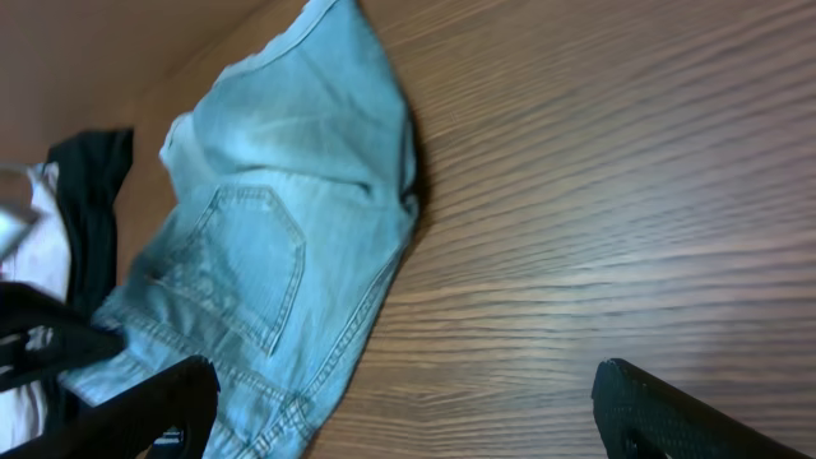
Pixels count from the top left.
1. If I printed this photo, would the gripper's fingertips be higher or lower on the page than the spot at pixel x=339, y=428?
higher
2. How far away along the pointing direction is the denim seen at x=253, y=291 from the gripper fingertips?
roughly 25.3 centimeters
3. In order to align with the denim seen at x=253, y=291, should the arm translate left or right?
left
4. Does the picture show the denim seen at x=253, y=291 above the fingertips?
yes
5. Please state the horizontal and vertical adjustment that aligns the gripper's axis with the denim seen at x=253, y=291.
left 14.3 centimeters, then down 14.3 centimeters
